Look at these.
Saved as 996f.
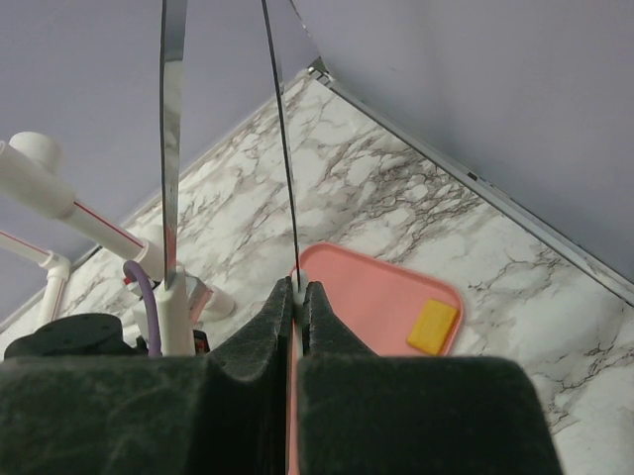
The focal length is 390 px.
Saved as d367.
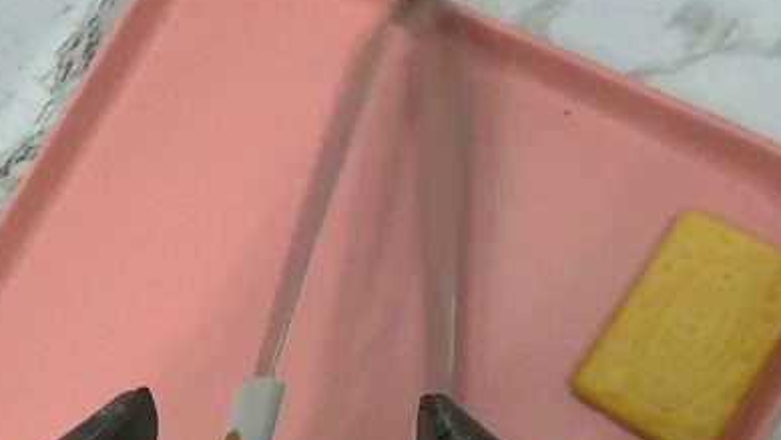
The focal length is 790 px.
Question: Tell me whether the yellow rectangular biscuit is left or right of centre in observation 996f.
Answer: right

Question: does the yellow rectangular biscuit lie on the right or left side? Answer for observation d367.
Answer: right

